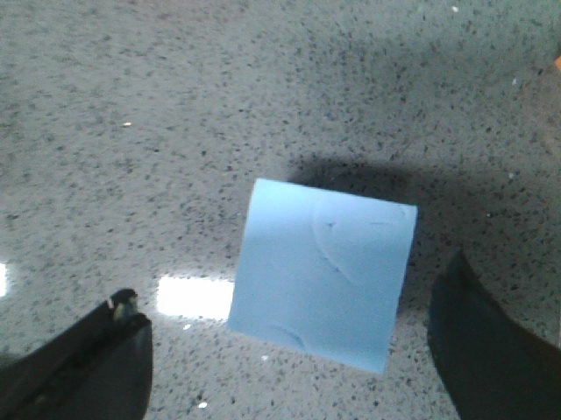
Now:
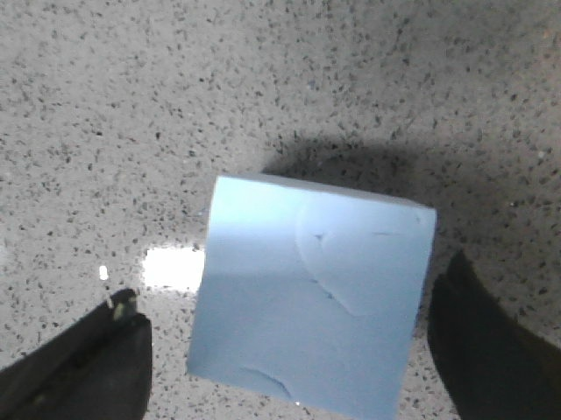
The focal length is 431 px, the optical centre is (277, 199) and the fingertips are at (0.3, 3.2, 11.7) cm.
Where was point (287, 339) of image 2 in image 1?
[303, 302]
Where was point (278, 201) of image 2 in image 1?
[300, 197]
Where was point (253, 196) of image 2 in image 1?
[283, 193]
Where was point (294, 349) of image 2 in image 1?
[309, 311]
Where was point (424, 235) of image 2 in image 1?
[408, 225]
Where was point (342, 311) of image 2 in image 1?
[345, 282]
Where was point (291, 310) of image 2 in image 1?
[307, 281]
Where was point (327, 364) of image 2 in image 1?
[332, 322]
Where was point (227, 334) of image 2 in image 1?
[259, 299]
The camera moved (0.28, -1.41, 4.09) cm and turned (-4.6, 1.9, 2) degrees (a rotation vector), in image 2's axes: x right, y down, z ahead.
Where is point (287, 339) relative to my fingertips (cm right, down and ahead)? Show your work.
In image 1: (303, 302)
Lens distortion: small
Without the rotation = (303, 302) rotated by (4.6, -1.9, -2) degrees = (291, 265)
Shift in y = 265 - 339 = -74 px
Pixels from centre = 265 - 199 = 66 px
Depth = (focal length * move down - pixels from centre * move ahead) / shift = (431 * (-1.41) - 66 * 4.09) / (-74) = (-607.71 - 269.94) / (-74) = -877.65 / (-74) = 11.9 cm
Right of the camera = (x - centre x) * depth / focal length = (287 - 277) * 11.9 / 431 = 0.3 cm
Down from the camera = (y - centre y) * depth / focal length = (339 - 199) * 11.9 / 431 = 3.9 cm
Offset = (right, down, depth) - fingertips = (0.3, 3.9, 11.9) - (0.3, 3.2, 11.7) = (0.0, 0.7, 0.2) cm
Would the fingertips close on that exact spot? yes
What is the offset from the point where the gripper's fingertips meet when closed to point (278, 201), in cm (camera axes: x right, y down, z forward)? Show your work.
In image 1: (300, 197)
Lens distortion: small
Without the rotation = (300, 197) rotated by (4.6, -1.9, -2) degrees = (285, 162)
Shift in y = 162 - 201 = -39 px
Pixels from centre = 162 - 199 = -37 px
Depth = (focal length * move down - pixels from centre * move ahead) / shift = (431 * (-1.41) - (-37) * 4.09) / (-39) = (-607.71 - (-151.33)) / (-39) = -456.38 / (-39) = 11.7 cm
Right of the camera = (x - centre x) * depth / focal length = (278 - 277) * 11.7 / 431 = 0.0 cm
Down from the camera = (y - centre y) * depth / focal length = (201 - 199) * 11.7 / 431 = 0.1 cm
Offset = (right, down, depth) - fingertips = (0.0, 0.1, 11.7) - (0.3, 3.2, 11.7) = (-0.3, -3.1, 0.0) cm
Would the fingertips close on that exact spot? no
